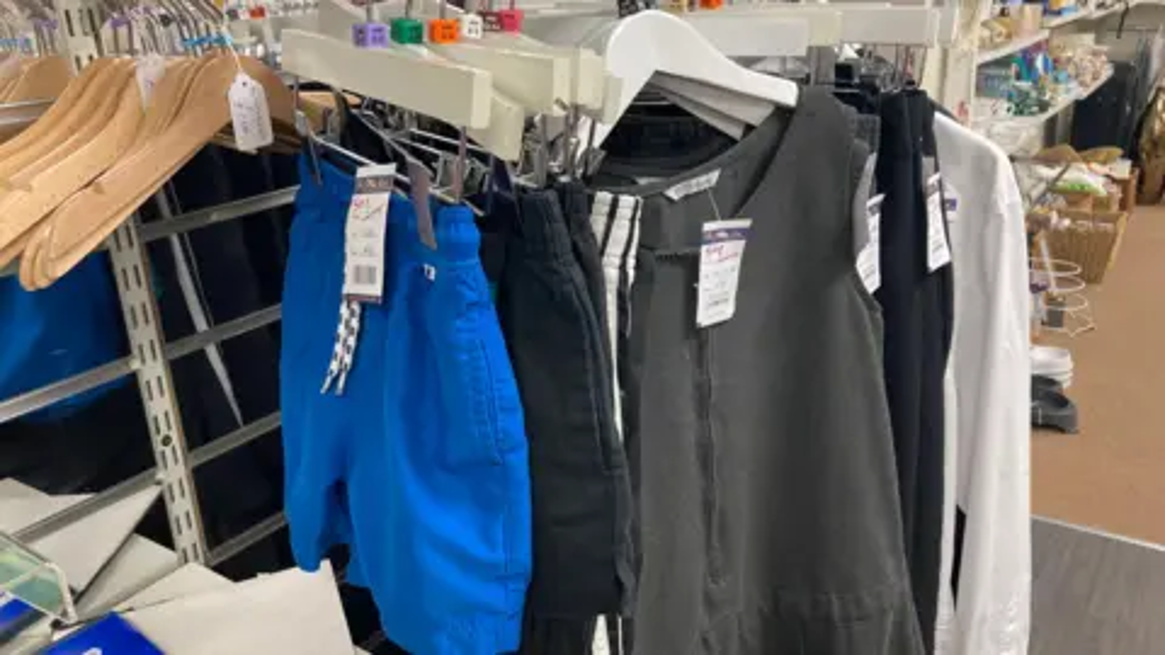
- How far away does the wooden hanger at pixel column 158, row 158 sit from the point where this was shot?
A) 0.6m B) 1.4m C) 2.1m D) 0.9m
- B
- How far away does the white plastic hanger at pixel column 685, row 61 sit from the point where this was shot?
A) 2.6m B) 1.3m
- B
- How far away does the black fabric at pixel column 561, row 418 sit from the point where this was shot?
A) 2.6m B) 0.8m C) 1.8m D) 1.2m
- D
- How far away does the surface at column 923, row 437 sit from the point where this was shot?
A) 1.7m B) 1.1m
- A
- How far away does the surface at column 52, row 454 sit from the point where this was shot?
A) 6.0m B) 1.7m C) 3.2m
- B
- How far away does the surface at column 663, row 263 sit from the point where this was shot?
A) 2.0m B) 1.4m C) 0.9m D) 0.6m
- B
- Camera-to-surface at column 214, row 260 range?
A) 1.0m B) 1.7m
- B
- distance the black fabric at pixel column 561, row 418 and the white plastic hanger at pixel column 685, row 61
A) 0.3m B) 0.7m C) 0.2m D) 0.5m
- A
